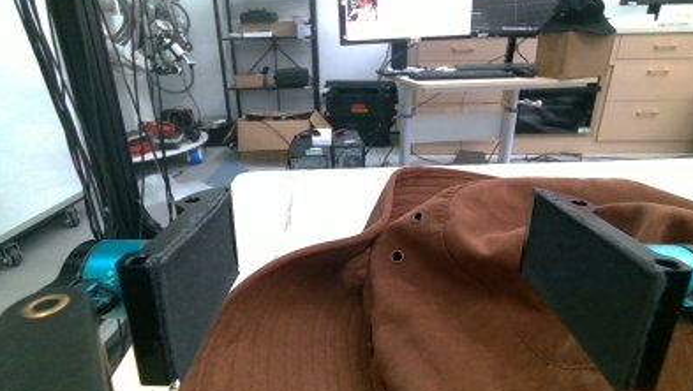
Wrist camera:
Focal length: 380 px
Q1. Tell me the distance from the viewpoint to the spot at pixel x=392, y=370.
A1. approximately 0.18 meters

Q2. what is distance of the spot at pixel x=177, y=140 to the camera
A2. approximately 2.60 meters

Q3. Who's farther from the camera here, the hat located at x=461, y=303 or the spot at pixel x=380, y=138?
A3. the spot at pixel x=380, y=138

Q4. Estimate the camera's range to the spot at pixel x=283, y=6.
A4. approximately 2.98 meters

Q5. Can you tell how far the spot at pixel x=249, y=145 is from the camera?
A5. approximately 2.60 meters

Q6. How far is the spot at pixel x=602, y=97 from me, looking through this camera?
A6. approximately 2.61 meters

